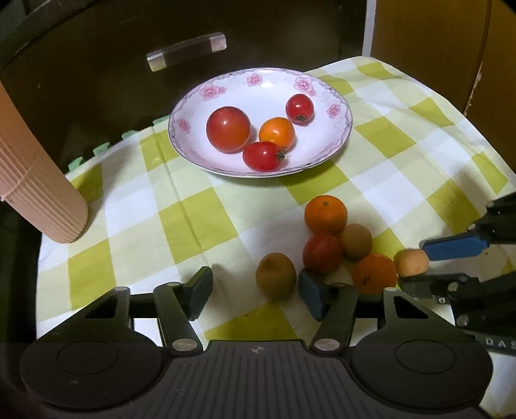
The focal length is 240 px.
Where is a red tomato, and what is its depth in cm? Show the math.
Location: (322, 253)
Endpoints: (304, 247), (342, 260)
Span in the image = sqrt((342 - 304)^2 + (260 - 247)^2) = 40 px
Physical span: about 2.8 cm
Distance from the camera = focal length * physical span / span in the image = 240 * 2.8 / 40 = 16.8 cm
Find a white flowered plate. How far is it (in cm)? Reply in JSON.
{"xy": [338, 135], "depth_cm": 20.4}
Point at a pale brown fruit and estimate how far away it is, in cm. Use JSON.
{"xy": [412, 262], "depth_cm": 14.8}
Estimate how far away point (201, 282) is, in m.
0.12
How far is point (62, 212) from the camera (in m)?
0.17
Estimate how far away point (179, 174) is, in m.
0.23
